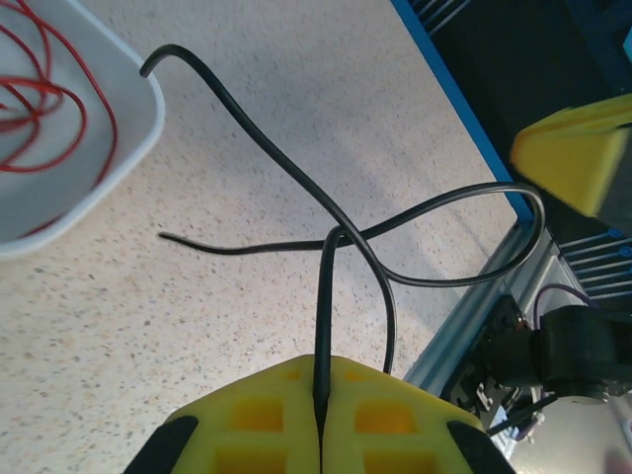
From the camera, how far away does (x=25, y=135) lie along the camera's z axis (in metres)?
0.254

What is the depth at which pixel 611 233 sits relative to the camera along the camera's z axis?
60.0 cm

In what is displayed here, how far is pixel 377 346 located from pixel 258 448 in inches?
13.25

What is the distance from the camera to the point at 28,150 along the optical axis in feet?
0.830

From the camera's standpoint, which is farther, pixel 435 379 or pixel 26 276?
pixel 435 379

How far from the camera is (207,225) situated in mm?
315

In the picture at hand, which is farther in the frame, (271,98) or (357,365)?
(271,98)

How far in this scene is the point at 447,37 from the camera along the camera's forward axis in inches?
24.56

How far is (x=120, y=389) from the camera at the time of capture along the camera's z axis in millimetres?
248

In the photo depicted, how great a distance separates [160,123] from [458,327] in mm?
384

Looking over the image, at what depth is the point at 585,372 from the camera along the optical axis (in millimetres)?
344

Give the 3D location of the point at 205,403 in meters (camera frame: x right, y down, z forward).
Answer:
(-0.019, 0.030, 0.068)

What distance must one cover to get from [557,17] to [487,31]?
9.3 centimetres

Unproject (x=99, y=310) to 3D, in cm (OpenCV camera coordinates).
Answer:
(-14.4, 4.9, 25.4)

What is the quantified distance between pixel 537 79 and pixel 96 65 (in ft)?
1.925

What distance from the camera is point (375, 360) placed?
37.2 cm

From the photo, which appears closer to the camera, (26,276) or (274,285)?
(26,276)

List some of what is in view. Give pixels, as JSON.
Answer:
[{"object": "black cable", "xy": [324, 306]}]
